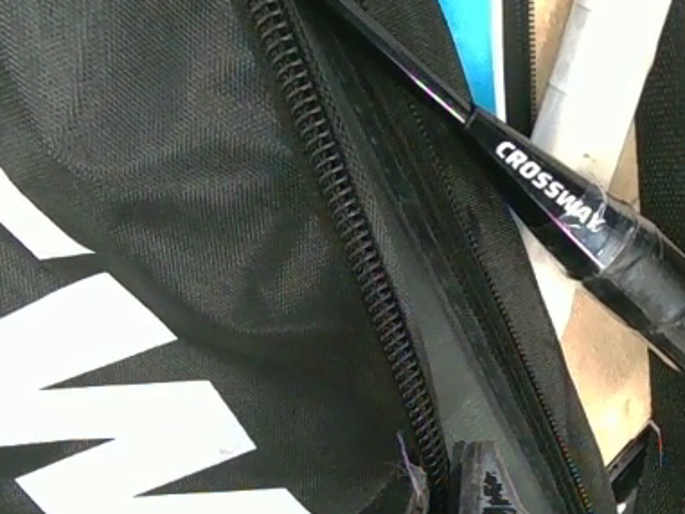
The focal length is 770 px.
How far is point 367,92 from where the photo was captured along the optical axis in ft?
0.643

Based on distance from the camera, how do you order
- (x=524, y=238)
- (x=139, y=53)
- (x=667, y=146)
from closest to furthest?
(x=139, y=53)
(x=524, y=238)
(x=667, y=146)

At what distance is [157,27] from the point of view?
18.9 cm

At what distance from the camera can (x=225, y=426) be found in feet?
0.704

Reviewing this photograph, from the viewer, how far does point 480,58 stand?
21.2 cm

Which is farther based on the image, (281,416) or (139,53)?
(281,416)

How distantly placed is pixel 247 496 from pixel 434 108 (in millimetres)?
118

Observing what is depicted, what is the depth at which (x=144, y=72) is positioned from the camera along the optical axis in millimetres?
190

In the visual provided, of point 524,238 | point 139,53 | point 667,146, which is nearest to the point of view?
point 139,53

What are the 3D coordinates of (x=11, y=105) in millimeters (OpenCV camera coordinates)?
(-68, -31, 184)

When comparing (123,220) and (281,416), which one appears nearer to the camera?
(123,220)

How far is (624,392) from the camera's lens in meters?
0.263

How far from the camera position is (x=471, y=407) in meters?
0.200

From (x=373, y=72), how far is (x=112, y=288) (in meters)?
0.081

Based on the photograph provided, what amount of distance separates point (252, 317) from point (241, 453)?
0.128 feet

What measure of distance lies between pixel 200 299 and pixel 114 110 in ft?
0.159

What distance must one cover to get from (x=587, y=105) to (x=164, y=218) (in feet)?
0.369

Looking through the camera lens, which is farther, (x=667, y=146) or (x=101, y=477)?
(x=667, y=146)

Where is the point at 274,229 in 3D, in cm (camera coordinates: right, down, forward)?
(-1.6, -0.7, 20.5)

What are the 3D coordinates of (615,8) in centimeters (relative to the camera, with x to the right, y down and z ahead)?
(7.3, -6.7, 20.4)

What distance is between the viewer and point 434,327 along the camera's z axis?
0.645 feet

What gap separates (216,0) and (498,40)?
7.4 centimetres

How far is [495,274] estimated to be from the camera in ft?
0.671
